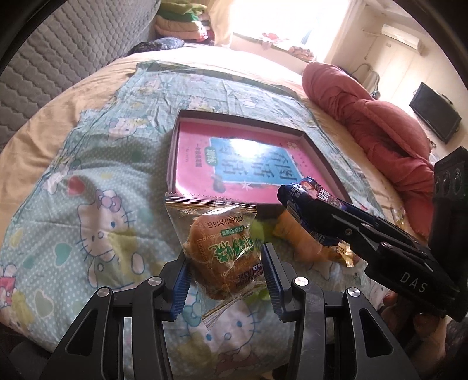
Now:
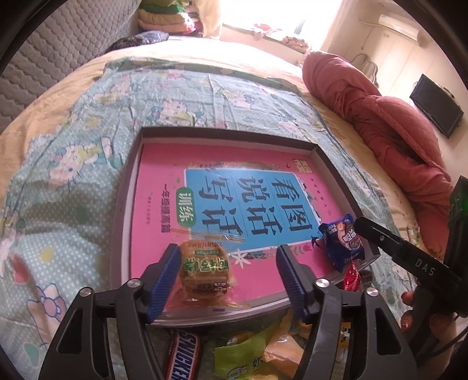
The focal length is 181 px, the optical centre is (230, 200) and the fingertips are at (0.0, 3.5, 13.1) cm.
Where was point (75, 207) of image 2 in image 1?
[131, 151]
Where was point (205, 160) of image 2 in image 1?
[223, 134]
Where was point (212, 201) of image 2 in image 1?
[228, 155]
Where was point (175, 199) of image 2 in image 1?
[204, 151]
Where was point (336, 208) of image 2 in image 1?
[318, 173]
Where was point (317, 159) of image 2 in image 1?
[304, 142]
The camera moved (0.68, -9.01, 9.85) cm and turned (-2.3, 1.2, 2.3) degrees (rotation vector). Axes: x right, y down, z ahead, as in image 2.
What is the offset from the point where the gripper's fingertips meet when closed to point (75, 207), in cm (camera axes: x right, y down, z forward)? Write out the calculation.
Match in image 1: (131, 151)
Lens distortion: too large to triangulate
Depth ≈ 14.5 cm
Right of the camera ≈ -17.1 cm
Down from the camera ≈ 0.7 cm
From the fingertips = (right, down, depth) − fingertips = (-17.1, 0.7, 14.5) − (0.0, 3.5, 13.1) = (-17.1, -2.8, 1.4) cm
Would closing now pinch that exact spot? no
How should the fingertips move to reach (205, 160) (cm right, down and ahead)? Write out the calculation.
Match in image 1: (223, 134)
Lens distortion: too large to triangulate
Depth ≈ 23.7 cm
Right of the camera ≈ -3.4 cm
Down from the camera ≈ -5.4 cm
From the fingertips = (right, down, depth) − fingertips = (-3.4, -5.4, 23.7) − (0.0, 3.5, 13.1) = (-3.4, -8.9, 10.6) cm
Would closing now pinch that exact spot? no
